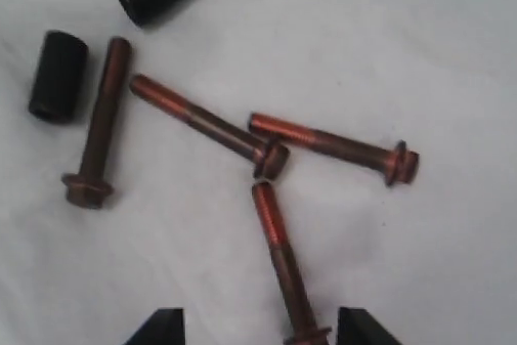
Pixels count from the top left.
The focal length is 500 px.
how long is the sleeve actually, not in the image
Report lengths in inches.
about 1.3 in
